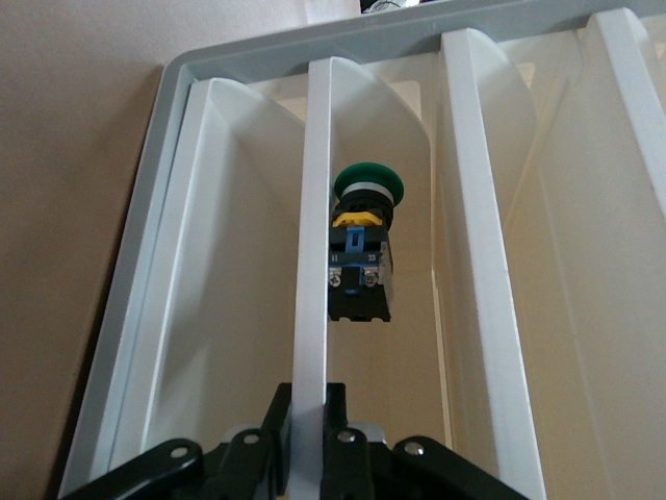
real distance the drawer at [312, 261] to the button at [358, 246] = 2.4 centimetres
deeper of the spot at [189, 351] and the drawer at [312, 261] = The spot at [189, 351]
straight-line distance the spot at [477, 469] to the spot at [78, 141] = 18.3 centimetres
